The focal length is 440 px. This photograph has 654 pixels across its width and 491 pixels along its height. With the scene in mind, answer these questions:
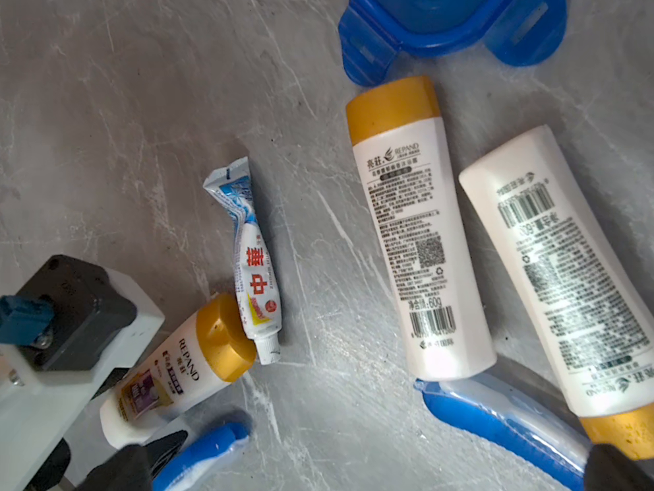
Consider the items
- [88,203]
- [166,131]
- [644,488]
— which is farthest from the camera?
[88,203]

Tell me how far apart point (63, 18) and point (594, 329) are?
348 mm

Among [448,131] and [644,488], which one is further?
[448,131]

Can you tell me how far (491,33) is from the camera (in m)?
0.167

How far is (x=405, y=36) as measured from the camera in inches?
7.15

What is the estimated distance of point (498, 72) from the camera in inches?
7.08

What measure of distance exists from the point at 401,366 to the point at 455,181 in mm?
89

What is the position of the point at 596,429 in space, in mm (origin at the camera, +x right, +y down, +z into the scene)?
(104, 65, 165)

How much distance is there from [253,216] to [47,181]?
0.188 m

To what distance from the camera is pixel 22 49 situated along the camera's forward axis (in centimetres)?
32.3

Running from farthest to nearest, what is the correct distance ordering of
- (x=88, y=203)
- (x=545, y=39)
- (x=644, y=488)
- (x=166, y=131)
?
(x=88, y=203)
(x=166, y=131)
(x=545, y=39)
(x=644, y=488)

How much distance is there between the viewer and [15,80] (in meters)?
0.331

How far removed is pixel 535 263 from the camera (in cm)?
16.0

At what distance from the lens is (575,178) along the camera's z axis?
0.172 metres

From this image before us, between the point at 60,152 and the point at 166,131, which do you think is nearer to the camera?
the point at 166,131

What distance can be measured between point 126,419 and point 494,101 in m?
0.261

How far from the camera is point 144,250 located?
0.295m

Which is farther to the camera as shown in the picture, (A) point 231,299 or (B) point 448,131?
(A) point 231,299

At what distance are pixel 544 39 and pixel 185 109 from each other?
0.194m

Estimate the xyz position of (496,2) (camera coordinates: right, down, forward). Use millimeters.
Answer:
(67, -89, 164)

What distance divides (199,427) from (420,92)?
233mm

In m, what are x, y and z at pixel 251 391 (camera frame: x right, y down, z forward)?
(-0.042, 0.078, 0.270)

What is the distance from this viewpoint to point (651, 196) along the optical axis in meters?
0.161
